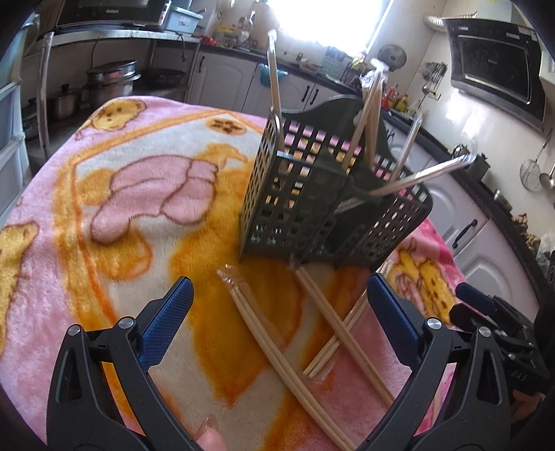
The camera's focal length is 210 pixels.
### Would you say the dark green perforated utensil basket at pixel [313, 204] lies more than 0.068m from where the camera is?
yes

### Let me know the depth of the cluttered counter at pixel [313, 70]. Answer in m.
Roughly 1.415m.

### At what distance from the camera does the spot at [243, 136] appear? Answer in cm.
39.5cm, roughly.

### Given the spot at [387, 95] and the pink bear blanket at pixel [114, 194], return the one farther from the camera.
The spot at [387, 95] is the more distant one.

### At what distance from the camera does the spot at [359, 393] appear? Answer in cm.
The depth is 12.8cm.

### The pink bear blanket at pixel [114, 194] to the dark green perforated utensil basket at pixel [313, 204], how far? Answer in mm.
Roughly 212mm.

